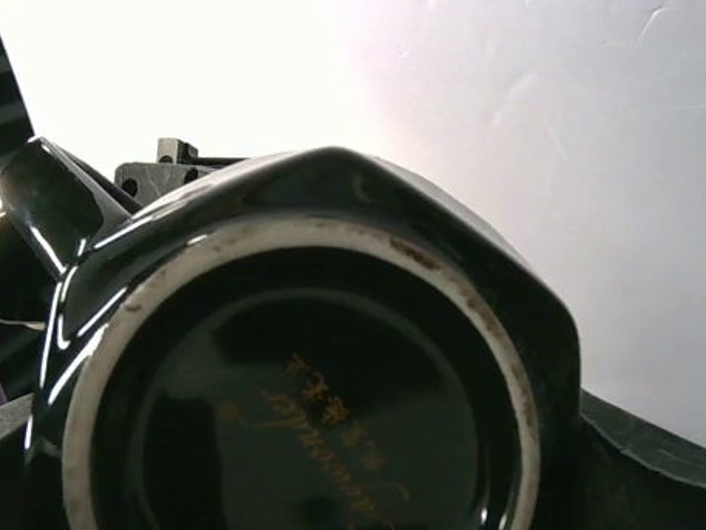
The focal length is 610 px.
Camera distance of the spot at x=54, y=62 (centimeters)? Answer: Approximately 72.5cm.
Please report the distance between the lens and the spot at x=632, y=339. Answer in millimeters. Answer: 622mm or so.
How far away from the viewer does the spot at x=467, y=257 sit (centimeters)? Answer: Approximately 8.7cm.
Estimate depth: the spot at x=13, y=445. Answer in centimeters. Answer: Around 8.4cm.
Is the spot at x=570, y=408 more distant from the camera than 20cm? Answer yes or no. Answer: No.
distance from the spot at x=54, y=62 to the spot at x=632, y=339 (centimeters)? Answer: Just about 72.3cm.
